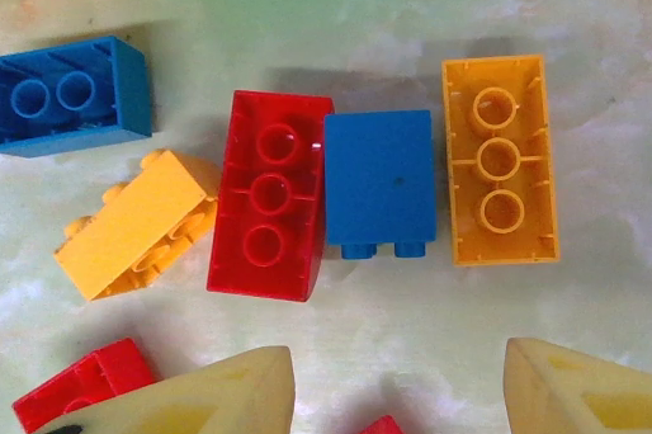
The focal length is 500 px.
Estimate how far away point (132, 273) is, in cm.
16.6
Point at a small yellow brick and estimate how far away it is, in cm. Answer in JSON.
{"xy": [138, 223], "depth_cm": 14.7}
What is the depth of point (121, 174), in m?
0.181
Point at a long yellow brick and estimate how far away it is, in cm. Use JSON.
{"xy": [500, 159], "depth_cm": 15.8}
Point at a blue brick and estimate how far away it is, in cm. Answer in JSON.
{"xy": [379, 183], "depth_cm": 14.4}
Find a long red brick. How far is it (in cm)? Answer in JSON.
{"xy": [273, 194], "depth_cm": 16.0}
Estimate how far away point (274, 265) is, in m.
0.154
